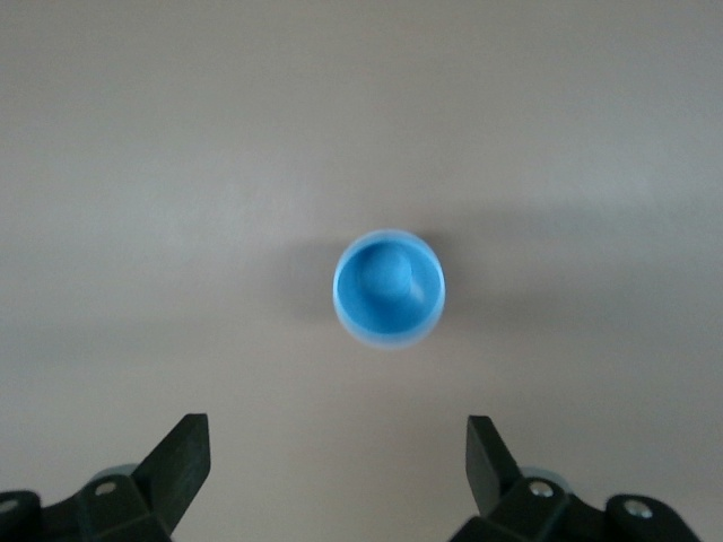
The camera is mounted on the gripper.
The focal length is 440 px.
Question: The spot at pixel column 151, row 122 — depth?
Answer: about 402 millimetres

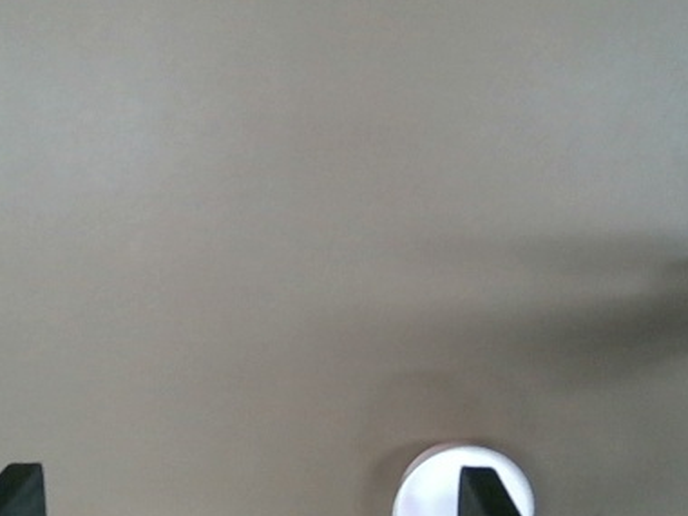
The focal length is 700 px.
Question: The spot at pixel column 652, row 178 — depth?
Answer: about 635 millimetres

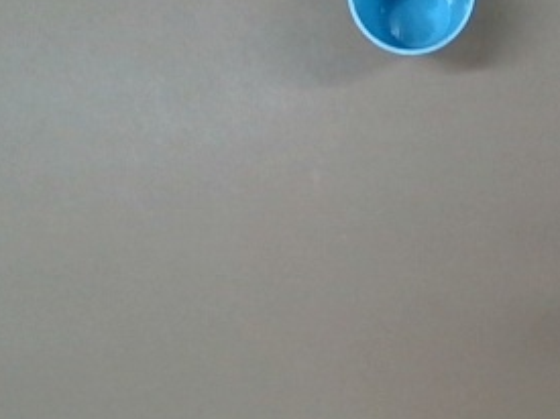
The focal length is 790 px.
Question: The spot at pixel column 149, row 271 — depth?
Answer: about 669 millimetres

